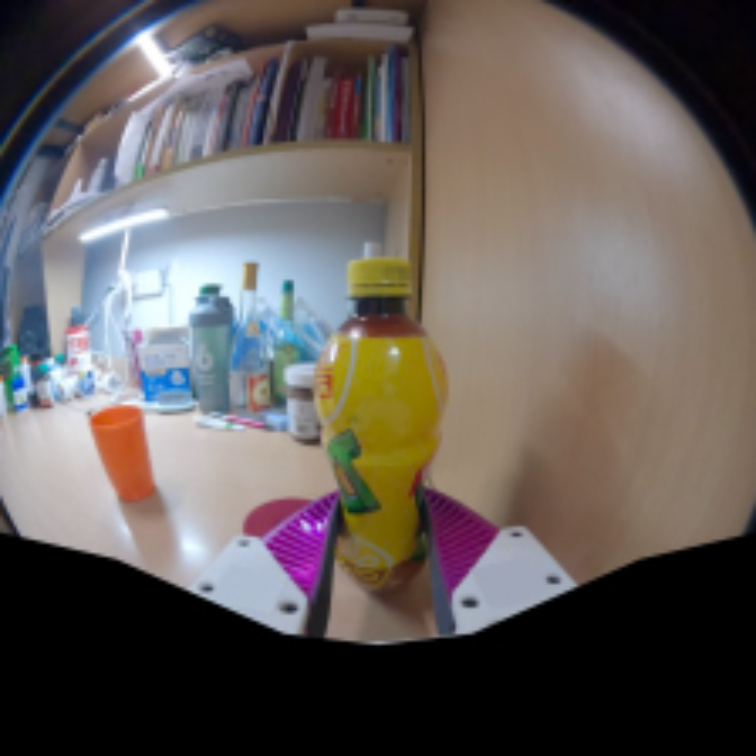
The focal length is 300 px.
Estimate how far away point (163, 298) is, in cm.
69.6
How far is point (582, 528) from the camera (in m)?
0.100
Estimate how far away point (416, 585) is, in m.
0.182
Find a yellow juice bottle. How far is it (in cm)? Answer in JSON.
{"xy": [379, 379], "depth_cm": 10.0}
